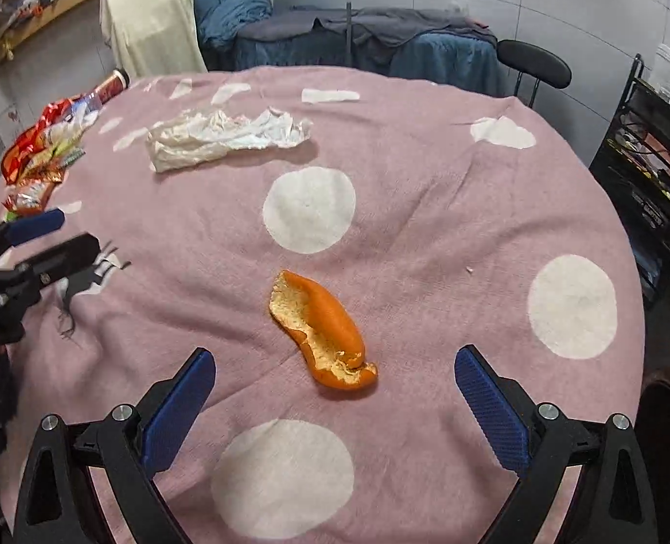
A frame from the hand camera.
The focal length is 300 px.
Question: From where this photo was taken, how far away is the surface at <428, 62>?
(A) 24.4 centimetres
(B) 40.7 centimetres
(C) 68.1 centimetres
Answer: (C)

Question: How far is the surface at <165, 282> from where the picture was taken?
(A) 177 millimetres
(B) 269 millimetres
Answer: (A)

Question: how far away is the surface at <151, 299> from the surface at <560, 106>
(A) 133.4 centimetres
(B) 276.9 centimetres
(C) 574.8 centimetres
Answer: (A)

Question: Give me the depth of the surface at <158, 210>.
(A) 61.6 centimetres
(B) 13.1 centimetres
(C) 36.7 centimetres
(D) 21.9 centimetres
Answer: (D)

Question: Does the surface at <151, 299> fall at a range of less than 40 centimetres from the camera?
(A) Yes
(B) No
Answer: (A)

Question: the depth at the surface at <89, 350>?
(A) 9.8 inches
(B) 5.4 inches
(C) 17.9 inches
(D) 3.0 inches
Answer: (B)

